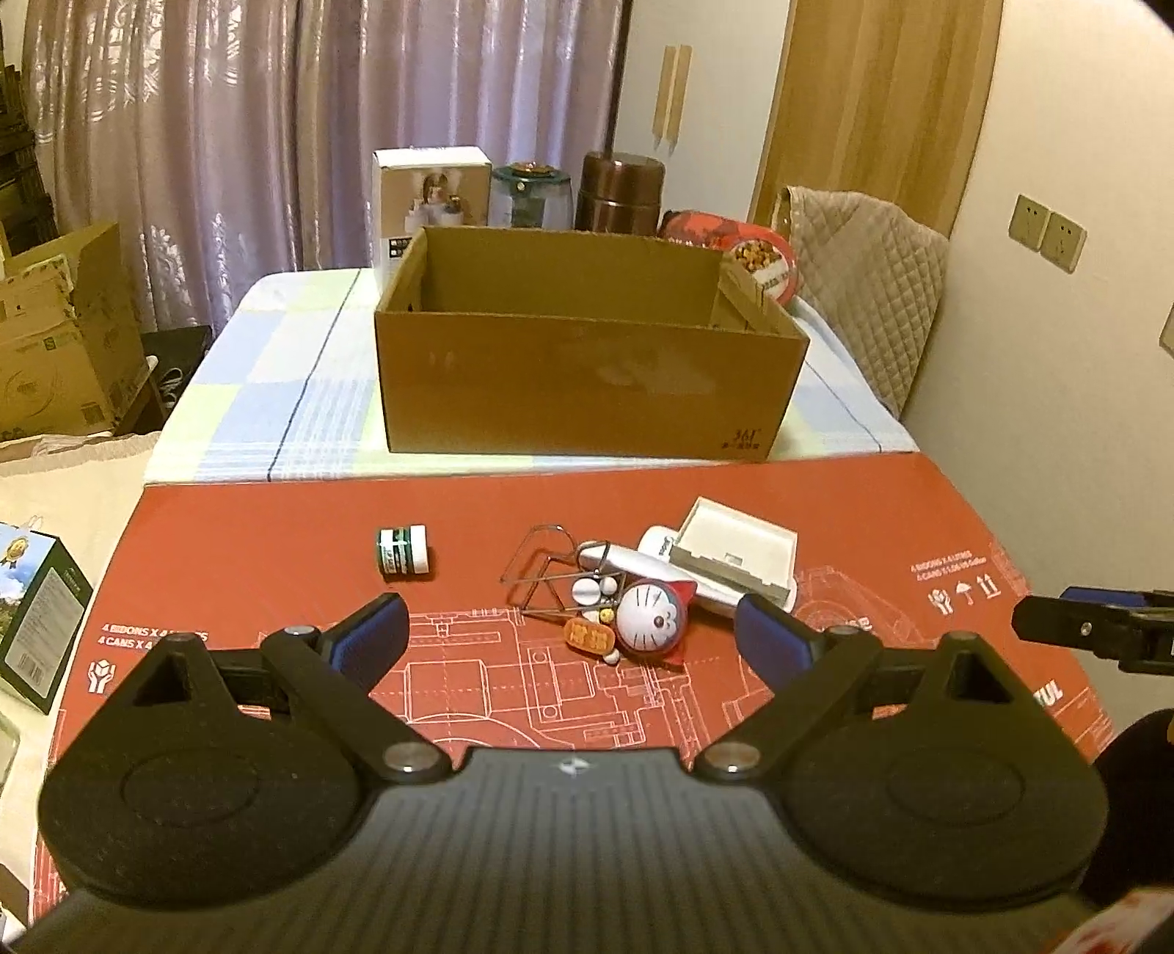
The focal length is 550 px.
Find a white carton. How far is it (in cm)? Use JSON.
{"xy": [430, 199], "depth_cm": 56.6}
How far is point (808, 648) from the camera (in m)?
0.096
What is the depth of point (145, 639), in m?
0.267
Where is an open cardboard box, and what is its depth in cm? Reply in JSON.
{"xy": [588, 382], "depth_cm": 40.9}
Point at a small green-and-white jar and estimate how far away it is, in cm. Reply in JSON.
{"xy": [402, 552], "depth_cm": 33.3}
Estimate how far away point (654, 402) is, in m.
0.429
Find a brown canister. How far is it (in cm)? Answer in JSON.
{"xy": [622, 193], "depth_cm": 63.2}
